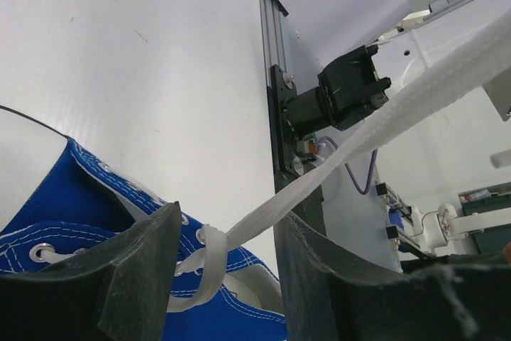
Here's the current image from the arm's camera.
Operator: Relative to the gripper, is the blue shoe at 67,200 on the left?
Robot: Yes
